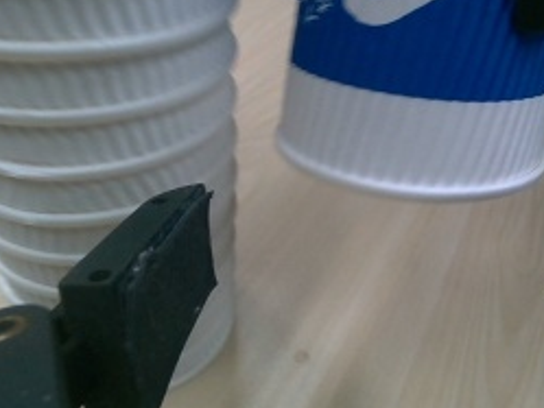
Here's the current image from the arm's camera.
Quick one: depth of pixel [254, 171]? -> 29.3 cm
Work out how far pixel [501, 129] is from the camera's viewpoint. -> 9.9 cm
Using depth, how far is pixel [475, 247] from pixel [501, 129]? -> 17.3 cm
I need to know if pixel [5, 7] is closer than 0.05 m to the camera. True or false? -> false
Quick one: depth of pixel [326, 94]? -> 10.6 cm
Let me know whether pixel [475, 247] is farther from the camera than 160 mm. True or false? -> true
